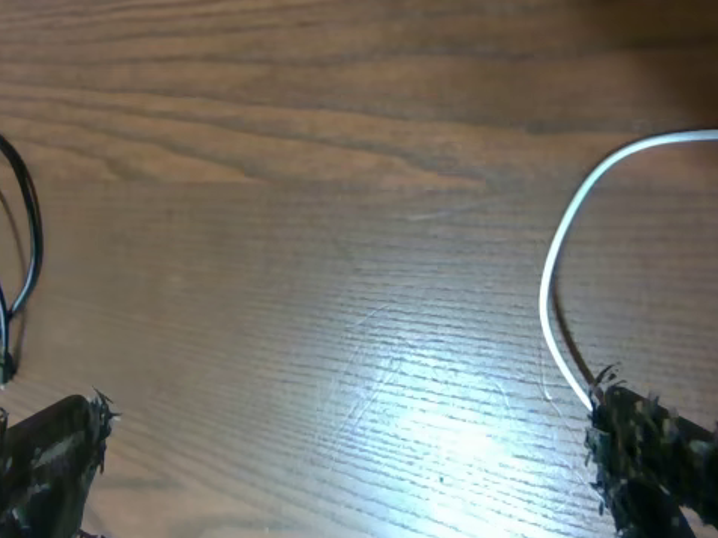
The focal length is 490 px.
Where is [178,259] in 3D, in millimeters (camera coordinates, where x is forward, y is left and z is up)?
(259, 97, 5)

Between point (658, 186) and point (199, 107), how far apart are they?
0.200 m

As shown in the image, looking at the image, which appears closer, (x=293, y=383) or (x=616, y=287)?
(x=616, y=287)

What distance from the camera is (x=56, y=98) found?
278 millimetres

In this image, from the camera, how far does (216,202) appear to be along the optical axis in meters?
0.243

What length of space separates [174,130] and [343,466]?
0.620ft

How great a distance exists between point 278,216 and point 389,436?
0.375ft

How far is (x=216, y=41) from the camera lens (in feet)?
0.748

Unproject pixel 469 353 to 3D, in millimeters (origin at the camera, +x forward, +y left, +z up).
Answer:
(204, -45, -35)

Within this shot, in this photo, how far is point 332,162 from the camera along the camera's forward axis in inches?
8.44

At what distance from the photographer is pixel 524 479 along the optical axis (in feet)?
0.668

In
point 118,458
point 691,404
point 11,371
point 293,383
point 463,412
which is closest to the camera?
point 691,404

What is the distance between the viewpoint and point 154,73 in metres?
0.246

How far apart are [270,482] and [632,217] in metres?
0.211

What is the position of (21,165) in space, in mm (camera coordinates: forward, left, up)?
(300, 215, 67)

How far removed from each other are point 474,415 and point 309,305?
0.286 ft

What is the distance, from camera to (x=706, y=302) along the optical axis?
16.9cm

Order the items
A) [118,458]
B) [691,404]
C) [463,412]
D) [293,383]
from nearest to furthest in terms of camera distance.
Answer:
[691,404] → [463,412] → [293,383] → [118,458]

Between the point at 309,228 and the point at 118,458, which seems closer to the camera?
the point at 309,228

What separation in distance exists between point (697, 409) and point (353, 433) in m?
0.137

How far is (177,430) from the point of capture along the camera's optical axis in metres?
0.281

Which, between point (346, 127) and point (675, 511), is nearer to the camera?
point (675, 511)

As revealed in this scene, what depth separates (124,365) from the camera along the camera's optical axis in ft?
0.953
